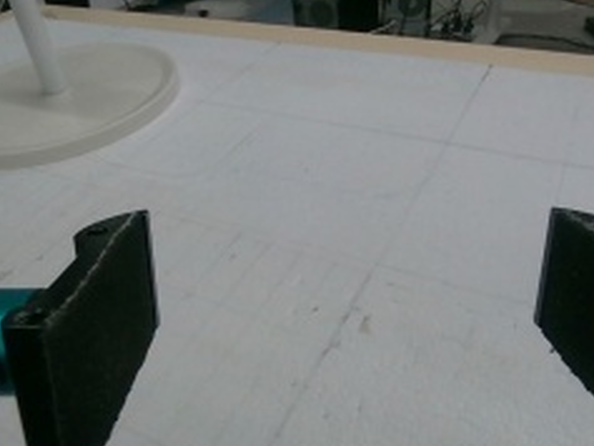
Please determine how far apart the spot at (136,296) and the spot at (254,354) are. Use mm. Roughly is fine.
153 mm

Please determine how far apart the spot at (422,236) and the spot at (367,221) are. Use mm. Roughly is fine.
32 mm

Please determine how far apart the spot at (159,111) and the spot at (469,342) are. Use mm. Roughly is fine.
303 mm

